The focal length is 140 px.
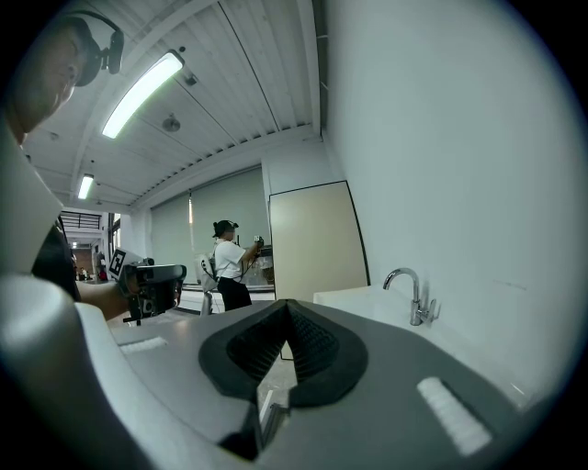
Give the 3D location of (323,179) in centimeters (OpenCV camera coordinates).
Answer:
(47.3, -73.6, 184.5)

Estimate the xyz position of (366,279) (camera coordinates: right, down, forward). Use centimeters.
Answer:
(69.6, 43.5, 114.3)

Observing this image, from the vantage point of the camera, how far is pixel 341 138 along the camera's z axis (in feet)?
4.065

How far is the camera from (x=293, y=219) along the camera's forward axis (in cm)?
146.0

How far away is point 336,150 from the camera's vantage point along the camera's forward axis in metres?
1.555

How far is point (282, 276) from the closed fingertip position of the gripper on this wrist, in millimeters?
1289

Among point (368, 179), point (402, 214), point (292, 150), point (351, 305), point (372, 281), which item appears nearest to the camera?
point (402, 214)

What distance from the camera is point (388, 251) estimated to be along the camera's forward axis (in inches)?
29.96

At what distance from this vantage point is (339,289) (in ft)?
3.842

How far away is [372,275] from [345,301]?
19.07 inches

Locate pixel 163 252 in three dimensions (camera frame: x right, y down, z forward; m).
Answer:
(-3.138, 0.519, 2.717)

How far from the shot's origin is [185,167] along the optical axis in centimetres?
226.2

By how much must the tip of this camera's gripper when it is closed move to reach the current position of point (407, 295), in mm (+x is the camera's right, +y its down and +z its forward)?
(615, 275, 450)

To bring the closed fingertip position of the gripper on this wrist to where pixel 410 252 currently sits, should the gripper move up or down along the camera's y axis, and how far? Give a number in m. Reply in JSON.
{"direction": "down", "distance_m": 0.046}

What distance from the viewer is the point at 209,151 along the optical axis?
2053 mm

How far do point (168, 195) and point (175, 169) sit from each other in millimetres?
837

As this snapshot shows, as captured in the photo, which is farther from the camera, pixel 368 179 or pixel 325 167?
pixel 325 167

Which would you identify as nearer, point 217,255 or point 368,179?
point 368,179

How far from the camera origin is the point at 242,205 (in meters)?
2.356

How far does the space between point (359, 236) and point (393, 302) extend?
0.760 meters

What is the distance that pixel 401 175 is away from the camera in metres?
0.512

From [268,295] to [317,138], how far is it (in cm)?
262.7

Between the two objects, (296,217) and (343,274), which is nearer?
(343,274)

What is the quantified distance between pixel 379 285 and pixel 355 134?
1.139 m

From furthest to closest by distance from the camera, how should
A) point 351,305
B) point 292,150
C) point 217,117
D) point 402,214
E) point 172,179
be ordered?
point 172,179 > point 292,150 > point 217,117 > point 351,305 > point 402,214

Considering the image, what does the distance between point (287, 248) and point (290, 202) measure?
51.2 cm

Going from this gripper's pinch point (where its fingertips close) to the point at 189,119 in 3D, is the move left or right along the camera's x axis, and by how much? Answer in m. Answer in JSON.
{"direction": "left", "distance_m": 1.316}
